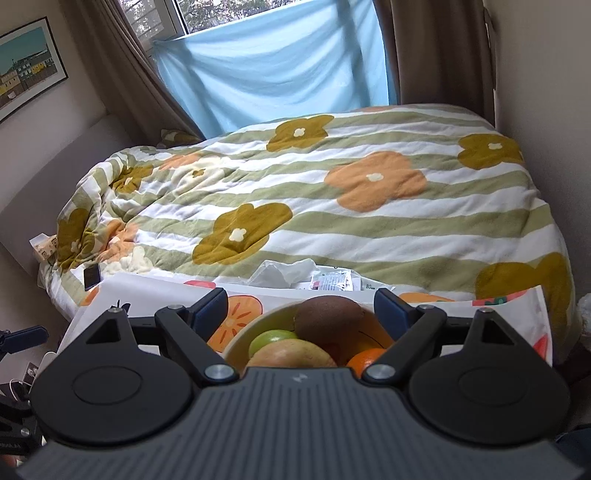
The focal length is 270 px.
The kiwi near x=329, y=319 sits 9.8 inches from the camera.
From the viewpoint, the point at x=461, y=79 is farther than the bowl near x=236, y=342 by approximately 28.6 inches.
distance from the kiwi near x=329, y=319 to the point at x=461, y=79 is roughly 51.7 inches
